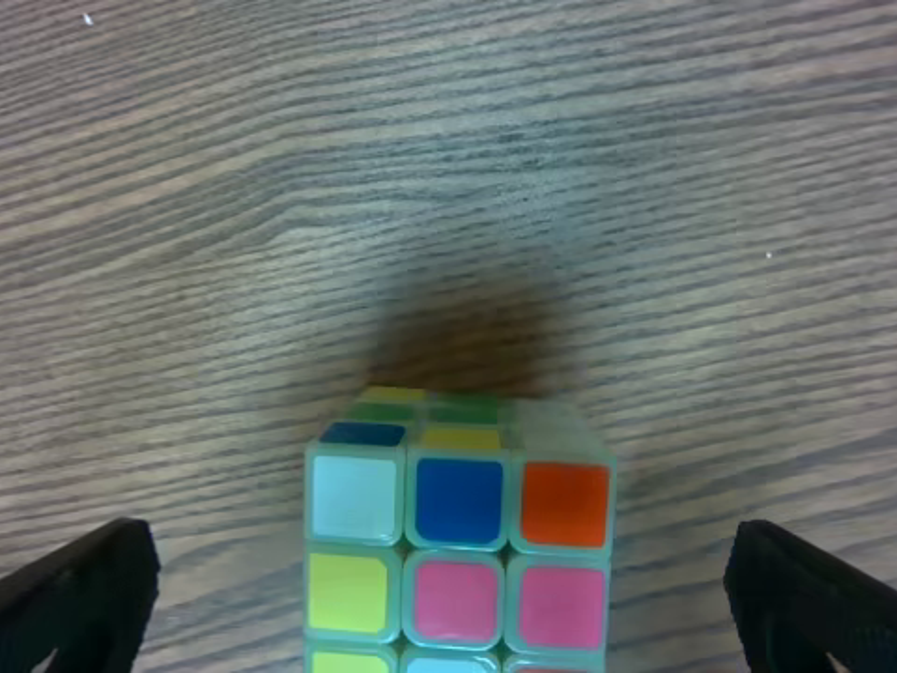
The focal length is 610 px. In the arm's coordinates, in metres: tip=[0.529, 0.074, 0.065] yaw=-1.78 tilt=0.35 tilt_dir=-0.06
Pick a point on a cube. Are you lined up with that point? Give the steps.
Cube: at (352, 572)
Where the gripper would land: (435, 522)
Error right in the image ≈ -0.015 m
Error up in the image ≈ -0.009 m
Image right, in the arm's axes = (cos(yaw), sin(yaw)) = (cos(-1.78), sin(-1.78)) = (-0.208, -0.978)
Image up, in the arm's axes = (-sin(yaw), cos(yaw)) = (0.978, -0.208)
Move = error right * image right + error up * image up = -0.015 * (-0.208, -0.978) + (-0.009) * (0.978, -0.208) = (-0.006, 0.017) m
Target = tip + move = (0.529, 0.074) + (-0.006, 0.017) = (0.523, 0.091) m
Distance to move = sqrt((-0.006)^2 + 0.017^2) = 0.018 m
Lined up (within 0.02 m)? 0.018 < 0.02, so yes
